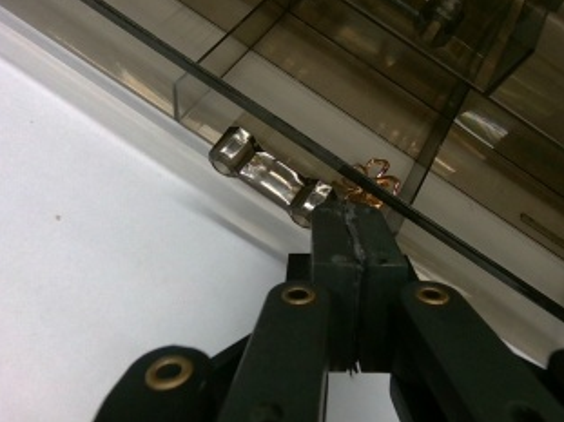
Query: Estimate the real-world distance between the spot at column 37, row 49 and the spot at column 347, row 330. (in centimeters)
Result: Around 12.4 cm
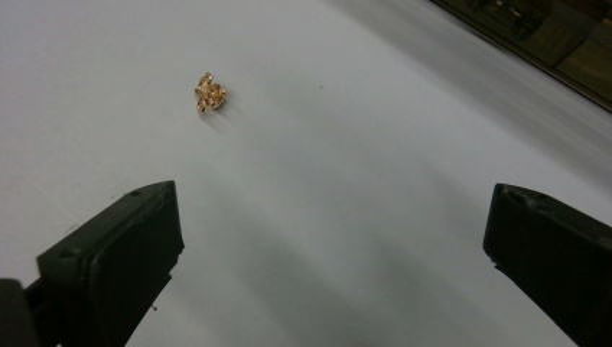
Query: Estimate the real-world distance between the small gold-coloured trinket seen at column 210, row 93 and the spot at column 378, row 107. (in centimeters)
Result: Around 7.9 cm
